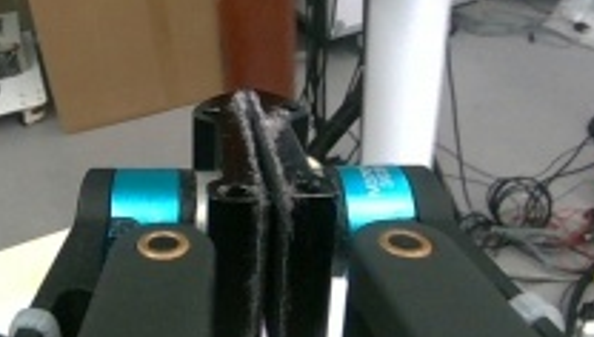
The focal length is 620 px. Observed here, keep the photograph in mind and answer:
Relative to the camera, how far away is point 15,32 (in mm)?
2154

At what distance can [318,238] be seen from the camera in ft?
0.282

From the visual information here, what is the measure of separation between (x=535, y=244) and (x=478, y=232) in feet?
0.413

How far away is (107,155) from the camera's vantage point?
1.850 meters

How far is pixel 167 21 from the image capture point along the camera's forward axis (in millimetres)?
1885

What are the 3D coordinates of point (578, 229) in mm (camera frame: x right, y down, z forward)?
(631, 136, 1581)

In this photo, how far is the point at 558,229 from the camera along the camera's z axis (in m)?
1.571

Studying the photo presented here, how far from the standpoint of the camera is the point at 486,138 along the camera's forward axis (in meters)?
1.925

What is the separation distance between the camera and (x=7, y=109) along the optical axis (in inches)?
76.04

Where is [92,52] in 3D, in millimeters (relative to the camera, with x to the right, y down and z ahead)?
(-633, -359, 1841)

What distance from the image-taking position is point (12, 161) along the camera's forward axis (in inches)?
71.95

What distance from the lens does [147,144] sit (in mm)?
1893

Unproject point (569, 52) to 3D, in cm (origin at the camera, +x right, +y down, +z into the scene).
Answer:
(92.1, -40.6, 231.7)
